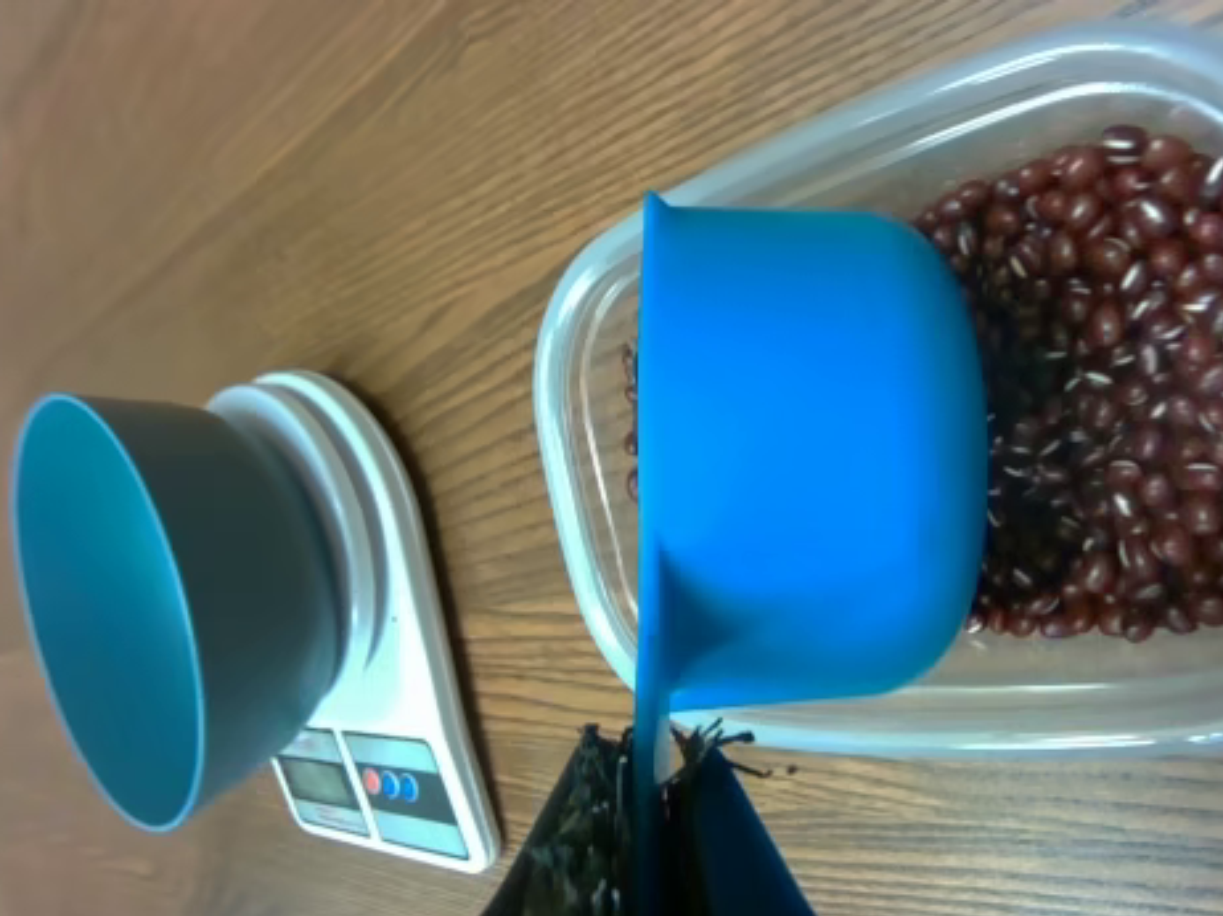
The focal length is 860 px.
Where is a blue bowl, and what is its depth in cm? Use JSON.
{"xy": [170, 554], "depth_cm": 26.8}
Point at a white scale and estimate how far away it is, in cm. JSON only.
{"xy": [377, 771], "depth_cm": 37.4}
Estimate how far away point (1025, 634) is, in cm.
16.4
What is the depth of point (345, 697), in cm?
37.5
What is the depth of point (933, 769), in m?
0.24
